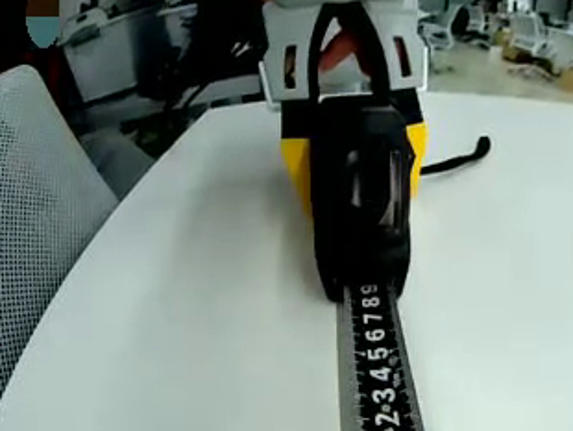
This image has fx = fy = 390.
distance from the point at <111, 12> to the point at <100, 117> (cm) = 36.1
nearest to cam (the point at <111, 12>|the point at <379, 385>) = point at <379, 385>
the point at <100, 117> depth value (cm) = 125.0
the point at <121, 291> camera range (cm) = 21.6
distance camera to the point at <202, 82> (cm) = 110.6
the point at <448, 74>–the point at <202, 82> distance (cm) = 306.2
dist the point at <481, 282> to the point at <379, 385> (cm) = 9.0
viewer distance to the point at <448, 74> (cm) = 340.4
